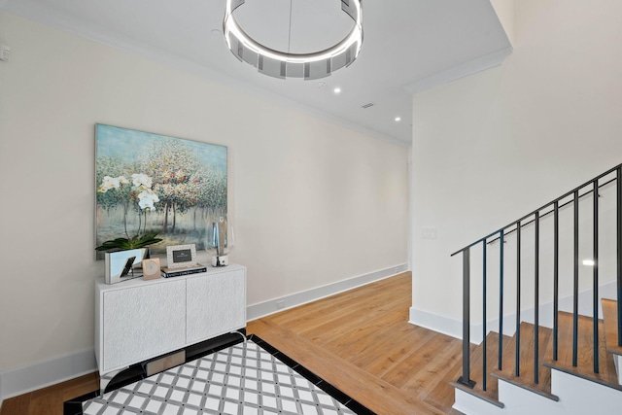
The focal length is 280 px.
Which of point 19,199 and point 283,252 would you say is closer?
point 19,199

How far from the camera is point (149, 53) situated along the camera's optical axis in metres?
2.51

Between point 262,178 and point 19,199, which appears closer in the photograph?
point 19,199

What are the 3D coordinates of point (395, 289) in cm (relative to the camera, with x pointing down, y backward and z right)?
(132, -454, 136)

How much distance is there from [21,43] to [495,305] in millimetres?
4372

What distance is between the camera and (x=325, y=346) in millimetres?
2680

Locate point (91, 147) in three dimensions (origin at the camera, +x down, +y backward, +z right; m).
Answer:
(-0.48, -2.24, -1.74)

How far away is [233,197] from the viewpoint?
3.10m

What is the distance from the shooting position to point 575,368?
1.48 meters

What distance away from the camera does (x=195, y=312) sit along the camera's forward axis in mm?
2393

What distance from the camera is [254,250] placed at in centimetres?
329

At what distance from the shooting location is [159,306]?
7.22ft

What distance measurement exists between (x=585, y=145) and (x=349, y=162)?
2.76 metres

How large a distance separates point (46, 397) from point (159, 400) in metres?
0.80

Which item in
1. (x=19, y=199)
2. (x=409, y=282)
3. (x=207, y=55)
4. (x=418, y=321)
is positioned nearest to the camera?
(x=19, y=199)

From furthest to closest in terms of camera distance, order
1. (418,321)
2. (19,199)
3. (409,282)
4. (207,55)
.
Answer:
1. (409,282)
2. (418,321)
3. (207,55)
4. (19,199)

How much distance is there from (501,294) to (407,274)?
3.84m

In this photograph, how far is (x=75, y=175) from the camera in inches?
85.1

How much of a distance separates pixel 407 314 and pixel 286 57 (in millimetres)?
3123

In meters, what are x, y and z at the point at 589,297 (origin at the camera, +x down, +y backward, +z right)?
(0.71, -2.21, 2.19)

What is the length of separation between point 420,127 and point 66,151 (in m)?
3.30

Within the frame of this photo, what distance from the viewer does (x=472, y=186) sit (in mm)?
2801

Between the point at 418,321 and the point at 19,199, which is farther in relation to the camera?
the point at 418,321
